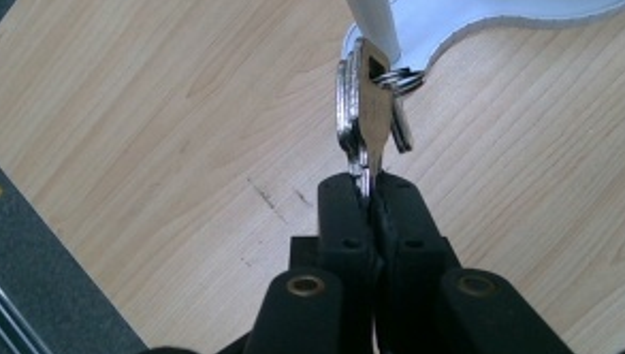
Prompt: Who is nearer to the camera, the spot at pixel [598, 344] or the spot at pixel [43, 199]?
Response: The spot at pixel [598, 344]

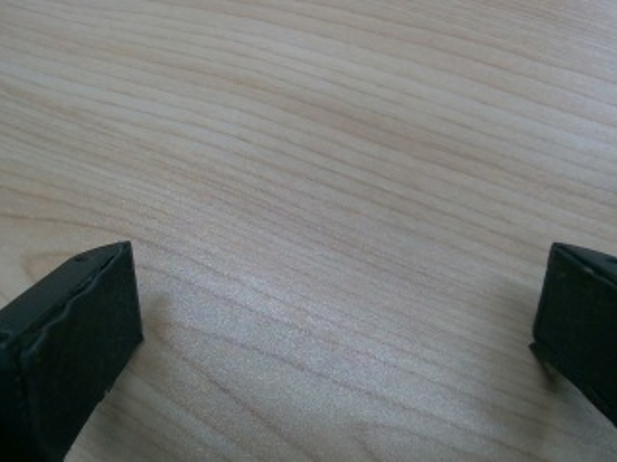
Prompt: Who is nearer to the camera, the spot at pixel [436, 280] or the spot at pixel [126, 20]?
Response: The spot at pixel [436, 280]

